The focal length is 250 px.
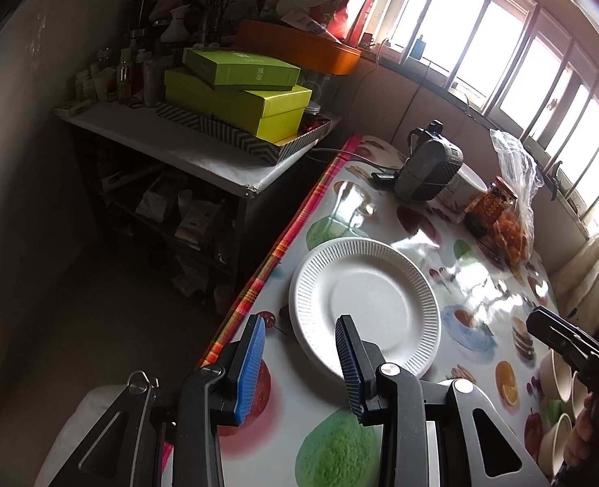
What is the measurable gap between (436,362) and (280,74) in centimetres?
46.1

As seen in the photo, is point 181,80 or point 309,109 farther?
point 309,109

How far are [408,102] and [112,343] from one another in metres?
1.170

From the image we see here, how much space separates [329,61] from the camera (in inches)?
16.90

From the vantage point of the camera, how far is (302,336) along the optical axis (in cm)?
20.5

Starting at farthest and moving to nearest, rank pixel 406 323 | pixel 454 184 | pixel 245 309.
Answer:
pixel 454 184 > pixel 406 323 > pixel 245 309

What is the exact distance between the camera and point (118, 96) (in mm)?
439

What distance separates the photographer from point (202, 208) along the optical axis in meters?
0.566

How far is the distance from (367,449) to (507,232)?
543mm

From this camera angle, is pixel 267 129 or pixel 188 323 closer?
pixel 267 129

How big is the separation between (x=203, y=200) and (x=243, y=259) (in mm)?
192

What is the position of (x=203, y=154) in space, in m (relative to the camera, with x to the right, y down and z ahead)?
(-0.155, -0.146, 0.368)

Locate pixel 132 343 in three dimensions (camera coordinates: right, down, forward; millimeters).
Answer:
(-552, 320, 640)

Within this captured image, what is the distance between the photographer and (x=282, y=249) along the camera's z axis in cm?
27.9

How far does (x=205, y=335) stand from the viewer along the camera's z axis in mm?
743

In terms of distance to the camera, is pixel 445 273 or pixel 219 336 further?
pixel 445 273

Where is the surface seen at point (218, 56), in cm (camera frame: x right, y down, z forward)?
(-12.9, -30.4, 30.7)

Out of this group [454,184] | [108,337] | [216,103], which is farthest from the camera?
[108,337]

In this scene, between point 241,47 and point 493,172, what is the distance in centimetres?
76.9

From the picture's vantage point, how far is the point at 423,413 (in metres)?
0.052

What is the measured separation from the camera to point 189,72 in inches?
14.37

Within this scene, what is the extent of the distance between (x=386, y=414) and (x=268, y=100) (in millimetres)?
386

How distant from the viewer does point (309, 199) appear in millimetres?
354
